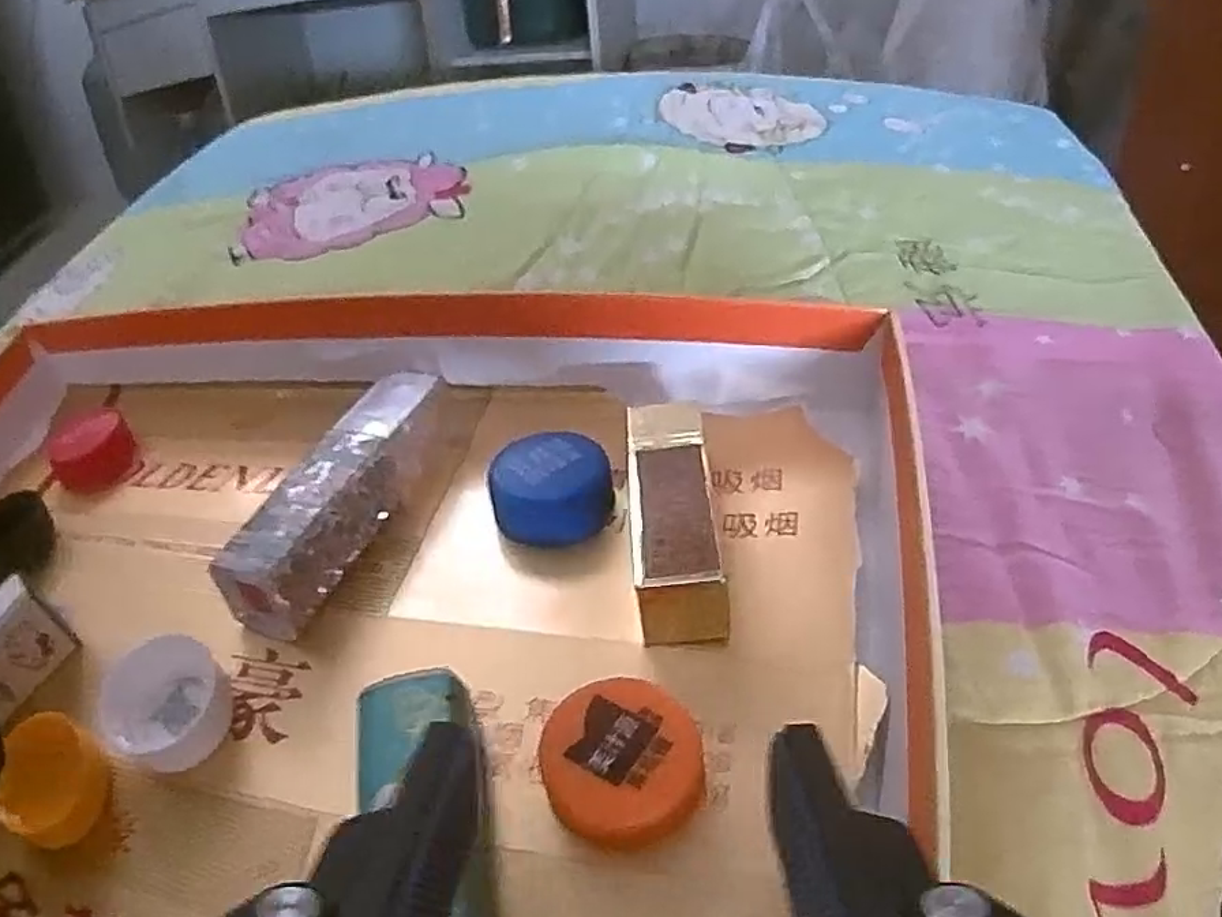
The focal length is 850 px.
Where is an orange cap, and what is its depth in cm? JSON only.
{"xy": [618, 747], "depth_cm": 14.4}
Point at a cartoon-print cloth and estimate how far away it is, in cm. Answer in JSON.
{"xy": [1164, 722], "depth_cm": 15.5}
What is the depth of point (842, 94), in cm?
41.5
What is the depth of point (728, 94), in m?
0.41
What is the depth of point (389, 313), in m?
0.23
